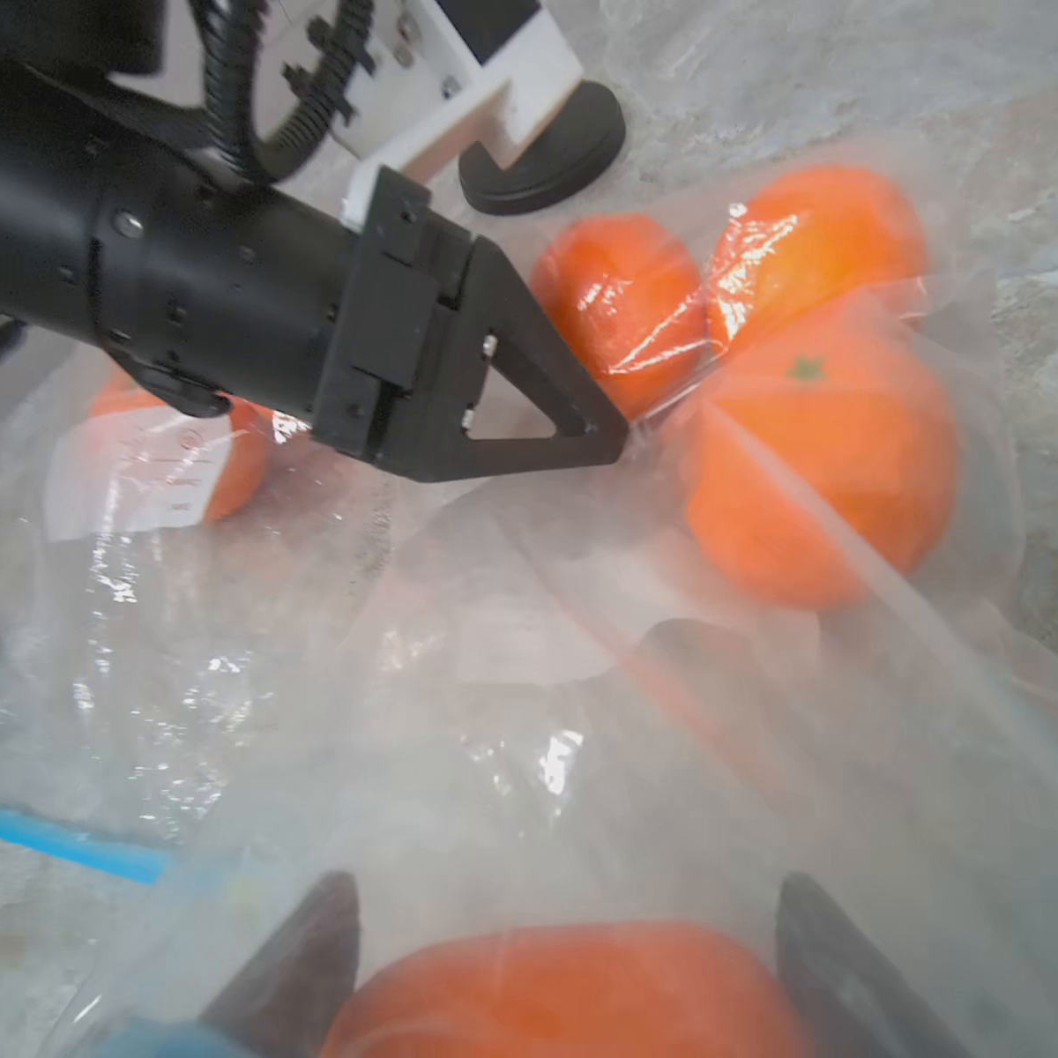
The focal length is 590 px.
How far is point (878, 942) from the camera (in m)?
0.170
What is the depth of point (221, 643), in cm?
29.4
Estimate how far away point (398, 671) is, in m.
0.257
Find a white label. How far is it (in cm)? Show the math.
Position in the image: (139, 465)
Endpoints: (130, 411), (144, 530)
Size in pixels = sqrt((144 - 130)**2 + (530 - 411)**2) = 120 px
Real size ~ 5.3 cm
Distance from the camera = focal length * real size / size in pixels = 590 * 5.3 / 120 = 26.1 cm
